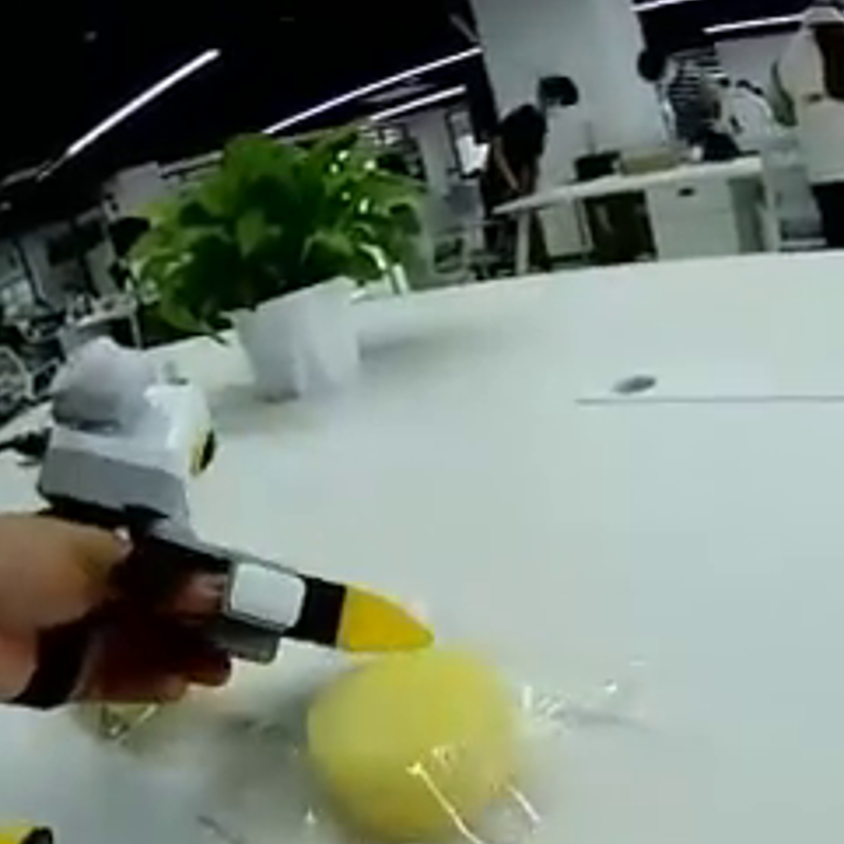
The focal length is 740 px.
**To bring the potted plant to the round yellow silicone block at x=407, y=733, is the motion to the right or to the left in the image?**
right

**Relative to where the potted plant is, is the round yellow silicone block at x=407, y=733 farther from the lens or closer to it?**
closer

**If the fingers spread to 11 centimeters, is the round yellow silicone block at x=407, y=733 narrow enough for them? True or false?**
true

**is the round yellow silicone block at x=407, y=733 down or up from the potted plant in the frame**
down

